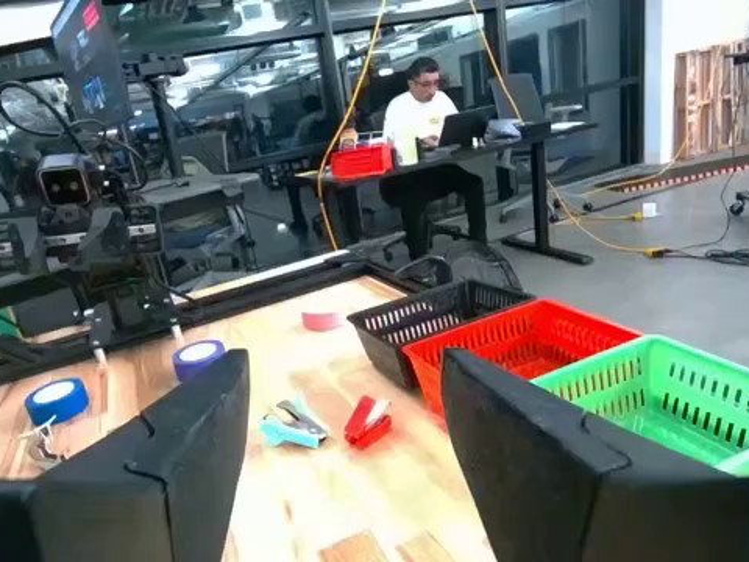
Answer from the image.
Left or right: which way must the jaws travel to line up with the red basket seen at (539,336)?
Right
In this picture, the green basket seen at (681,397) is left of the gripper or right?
Right
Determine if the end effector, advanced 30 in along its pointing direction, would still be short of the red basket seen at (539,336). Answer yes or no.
No
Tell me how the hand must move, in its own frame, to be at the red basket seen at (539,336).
8.0 in to the right, 6.0 in down and 12.5 in forward
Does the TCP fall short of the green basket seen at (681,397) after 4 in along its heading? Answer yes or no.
Yes
